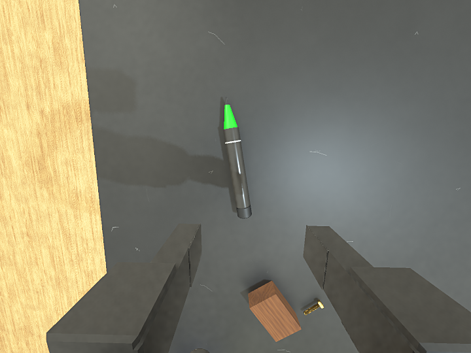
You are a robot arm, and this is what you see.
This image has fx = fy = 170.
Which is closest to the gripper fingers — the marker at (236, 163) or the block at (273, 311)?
marker

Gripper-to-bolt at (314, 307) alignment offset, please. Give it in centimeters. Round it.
9 to the right and 16 down

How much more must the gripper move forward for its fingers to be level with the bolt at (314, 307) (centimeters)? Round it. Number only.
9

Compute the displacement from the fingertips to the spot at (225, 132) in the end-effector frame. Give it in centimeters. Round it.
2 to the left, 7 up and 8 forward

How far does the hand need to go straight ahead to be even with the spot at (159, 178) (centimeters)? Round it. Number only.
9

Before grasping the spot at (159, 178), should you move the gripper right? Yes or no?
No

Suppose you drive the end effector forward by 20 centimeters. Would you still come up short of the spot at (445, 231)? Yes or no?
No

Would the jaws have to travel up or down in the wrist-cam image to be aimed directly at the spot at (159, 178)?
up

